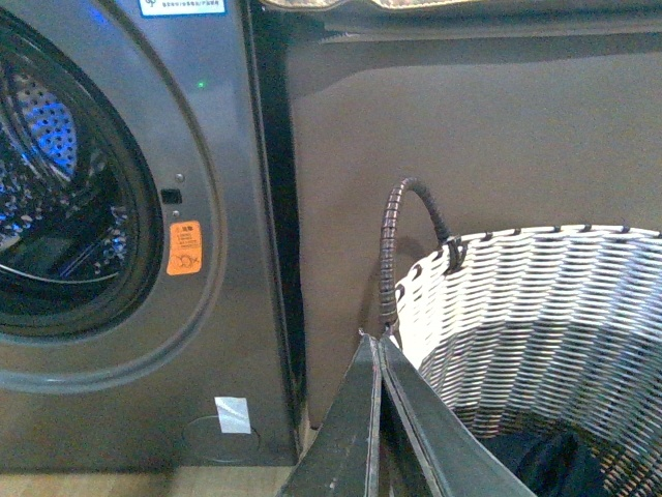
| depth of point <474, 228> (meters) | 0.424 |
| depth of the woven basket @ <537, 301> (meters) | 0.449 |
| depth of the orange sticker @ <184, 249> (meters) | 0.425 |
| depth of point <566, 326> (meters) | 0.465 |
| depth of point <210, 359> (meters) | 0.503 |
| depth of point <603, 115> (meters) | 0.364 |
